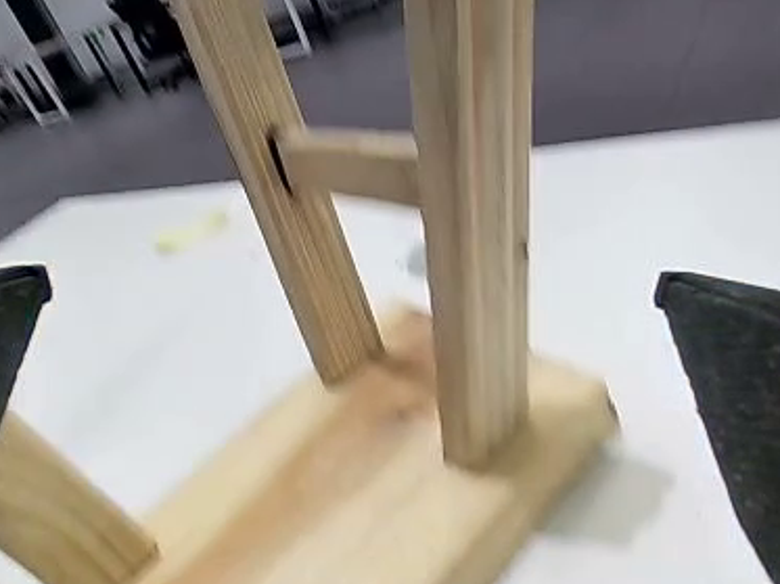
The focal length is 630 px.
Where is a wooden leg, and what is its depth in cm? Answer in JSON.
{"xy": [482, 187], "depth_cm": 18.6}
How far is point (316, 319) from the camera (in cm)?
30.5
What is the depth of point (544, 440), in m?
0.249
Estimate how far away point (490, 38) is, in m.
0.167
